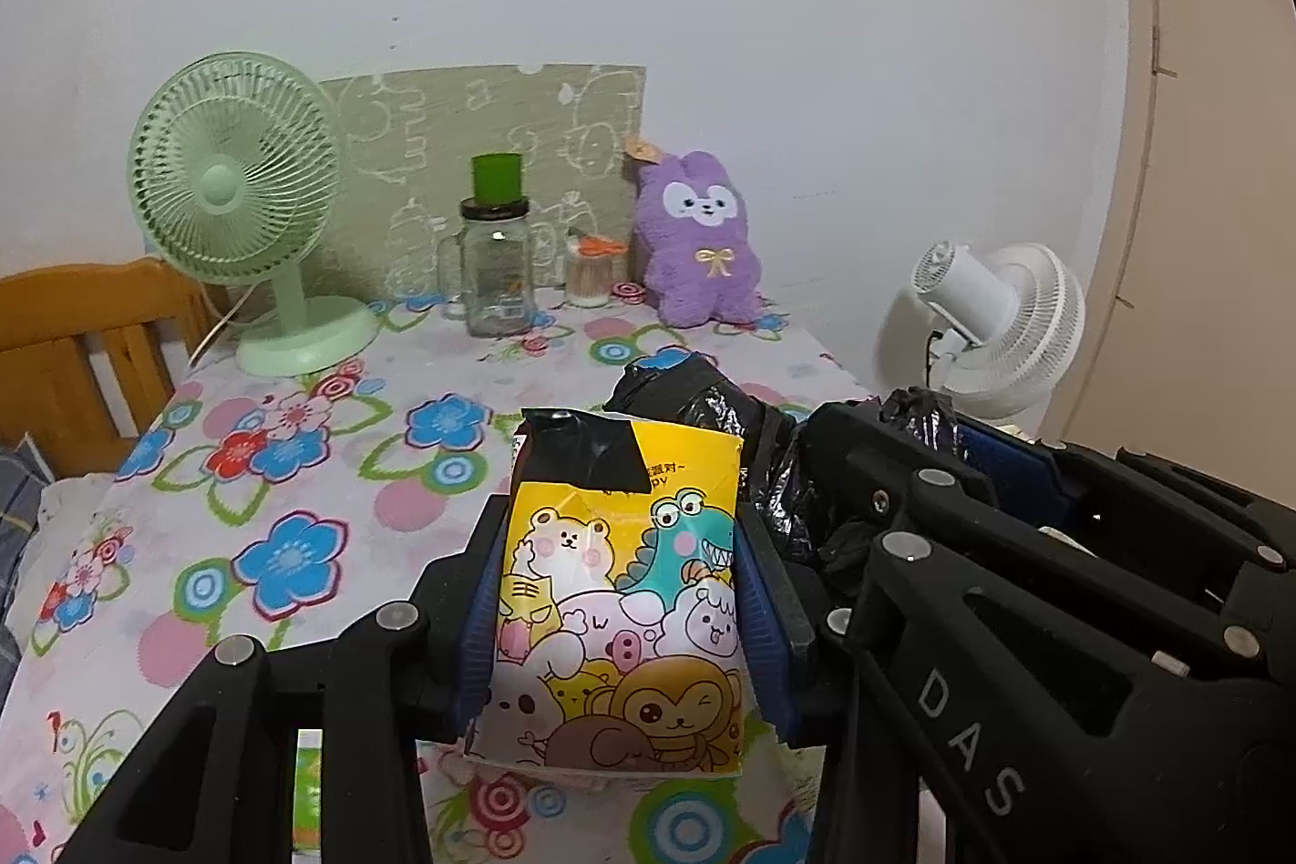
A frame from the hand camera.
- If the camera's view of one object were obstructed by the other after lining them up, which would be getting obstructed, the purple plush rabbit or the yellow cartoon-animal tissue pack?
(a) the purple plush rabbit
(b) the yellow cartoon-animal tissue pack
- a
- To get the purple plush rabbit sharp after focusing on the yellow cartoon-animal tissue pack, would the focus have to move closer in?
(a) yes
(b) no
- b
